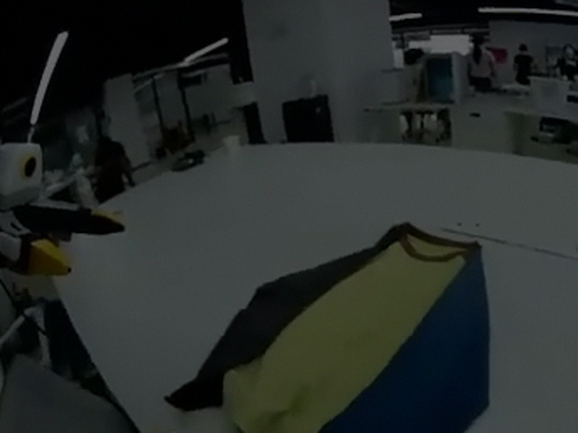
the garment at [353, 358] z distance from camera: 365 mm
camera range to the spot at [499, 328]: 348 mm
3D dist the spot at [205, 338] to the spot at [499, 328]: 392 mm
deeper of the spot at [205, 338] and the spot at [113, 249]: The spot at [113, 249]
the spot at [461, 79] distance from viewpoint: 2152 mm
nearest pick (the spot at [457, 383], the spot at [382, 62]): The spot at [457, 383]
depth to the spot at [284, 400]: 315 mm
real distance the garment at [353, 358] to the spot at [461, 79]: 2378 mm
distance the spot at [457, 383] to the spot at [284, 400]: 172 mm
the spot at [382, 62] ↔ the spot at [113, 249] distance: 3108 mm
